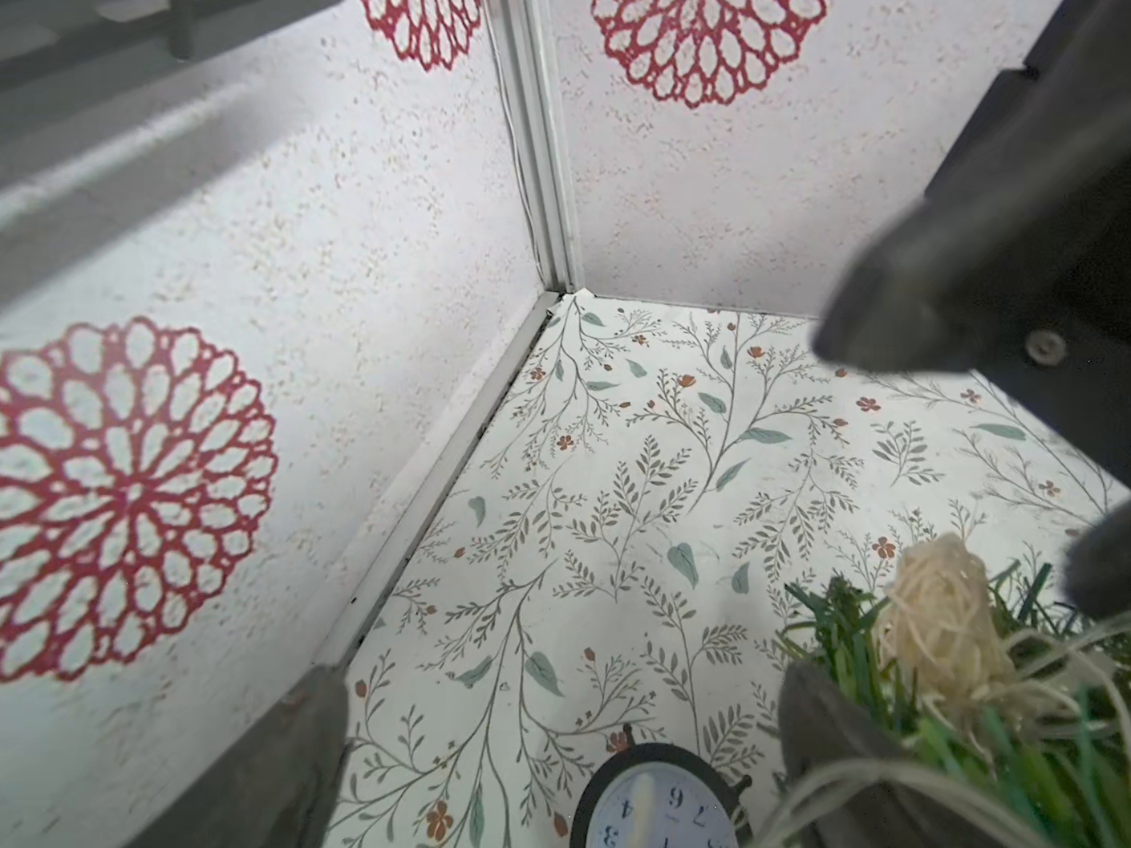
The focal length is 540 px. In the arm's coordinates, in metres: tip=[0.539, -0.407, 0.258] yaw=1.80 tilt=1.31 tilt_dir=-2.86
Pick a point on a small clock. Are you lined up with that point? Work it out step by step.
Small clock: at (655, 813)
Spot straight below the gripper: below the picture
Error right in the picture ≈ -0.003 m
Error up in the picture ≈ 0.024 m
Picture right, in the arm's axes = (cos(yaw), sin(yaw)) = (cos(1.80), sin(1.80)) = (-0.227, 0.974)
Picture up, in the arm's axes = (-sin(yaw), cos(yaw)) = (-0.974, -0.227)
Move = error right × picture right + error up × picture up = -0.003 × (-0.227, 0.974) + 0.024 × (-0.974, -0.227) = (-0.023, -0.008) m
Target = tip + move = (0.539, -0.407) + (-0.023, -0.008) = (0.516, -0.415) m
Distance to move = √((-0.023)² + (-0.008)²) = 0.024 m
Lined up (within 0.02 m)? 0.024 ≥ 0.02, so no
